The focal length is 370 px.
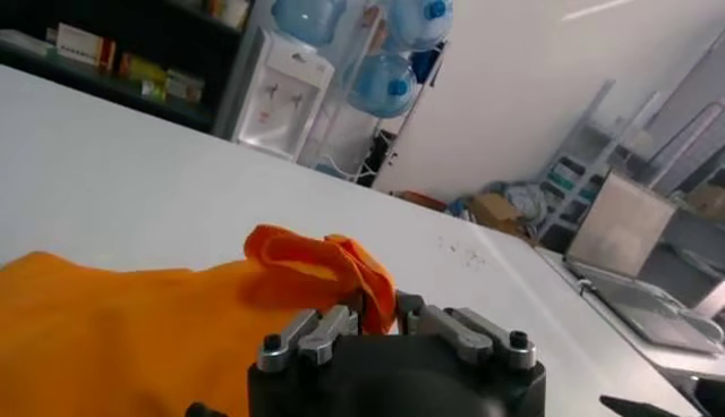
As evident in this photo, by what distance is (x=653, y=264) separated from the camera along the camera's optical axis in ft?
7.777

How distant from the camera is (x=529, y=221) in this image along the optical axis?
98.38 inches

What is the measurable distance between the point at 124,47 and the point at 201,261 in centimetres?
163.3

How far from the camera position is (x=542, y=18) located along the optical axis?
6.711 feet

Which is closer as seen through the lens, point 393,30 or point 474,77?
point 393,30

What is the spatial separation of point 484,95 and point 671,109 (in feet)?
4.622

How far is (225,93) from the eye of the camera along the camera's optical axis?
1.679 meters

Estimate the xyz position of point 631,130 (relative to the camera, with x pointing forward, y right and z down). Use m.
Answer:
(2.457, 1.771, -0.540)

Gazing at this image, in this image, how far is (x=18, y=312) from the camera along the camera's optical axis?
0.767 feet

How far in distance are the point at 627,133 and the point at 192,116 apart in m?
2.620

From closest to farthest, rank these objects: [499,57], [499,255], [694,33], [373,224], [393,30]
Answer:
1. [373,224]
2. [499,255]
3. [393,30]
4. [499,57]
5. [694,33]

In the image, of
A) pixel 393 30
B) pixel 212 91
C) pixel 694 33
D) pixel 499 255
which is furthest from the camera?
pixel 694 33

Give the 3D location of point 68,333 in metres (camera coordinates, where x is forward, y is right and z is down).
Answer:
(0.231, -0.187, 0.076)

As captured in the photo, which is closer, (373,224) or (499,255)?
(373,224)

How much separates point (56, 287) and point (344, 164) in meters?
1.921

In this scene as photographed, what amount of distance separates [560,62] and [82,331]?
259.7 cm

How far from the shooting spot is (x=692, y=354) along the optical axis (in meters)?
0.807

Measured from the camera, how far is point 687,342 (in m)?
0.810

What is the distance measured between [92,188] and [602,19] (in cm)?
265.7

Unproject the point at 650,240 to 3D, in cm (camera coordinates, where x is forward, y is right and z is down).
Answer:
(98.7, 76.3, 7.7)

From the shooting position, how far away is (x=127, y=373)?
0.230m

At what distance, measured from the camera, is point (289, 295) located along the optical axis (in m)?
0.276

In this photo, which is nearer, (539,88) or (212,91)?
(212,91)
